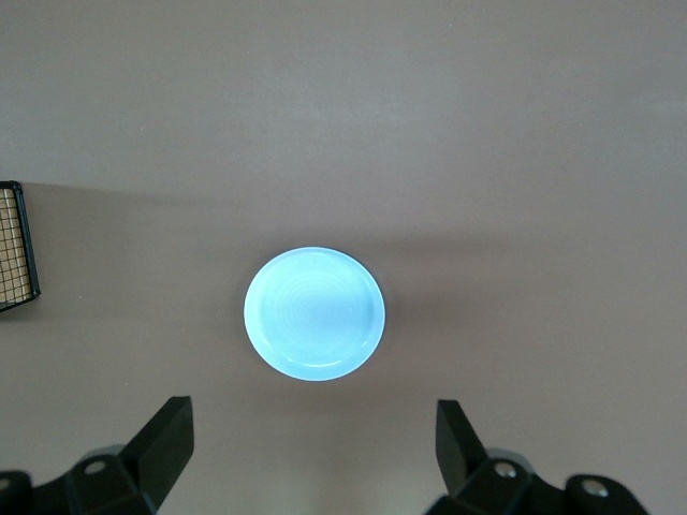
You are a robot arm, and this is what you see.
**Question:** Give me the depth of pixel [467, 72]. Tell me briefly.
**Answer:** Somewhere near 19.5 inches.

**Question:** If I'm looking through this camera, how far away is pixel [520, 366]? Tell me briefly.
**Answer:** Looks like 22.4 inches.

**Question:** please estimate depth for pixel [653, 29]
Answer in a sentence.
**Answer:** It's about 18.9 inches away.

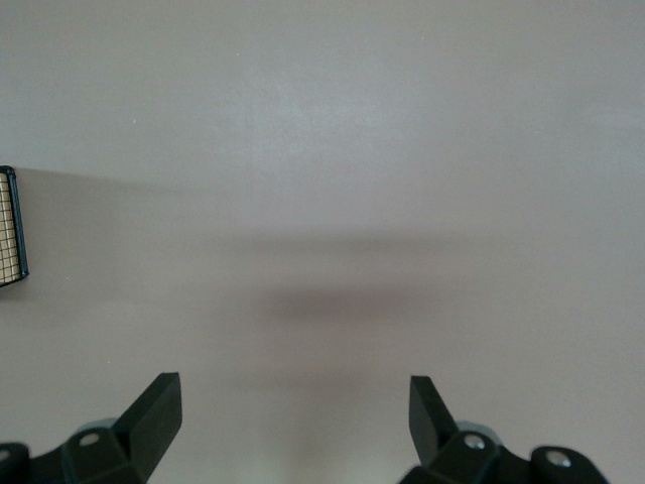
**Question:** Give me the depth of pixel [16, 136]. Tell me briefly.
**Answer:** Somewhere near 20.5 inches.

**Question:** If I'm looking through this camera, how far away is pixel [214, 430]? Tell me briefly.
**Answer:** Looks like 23.6 inches.

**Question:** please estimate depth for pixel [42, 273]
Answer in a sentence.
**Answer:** It's about 21.9 inches away.

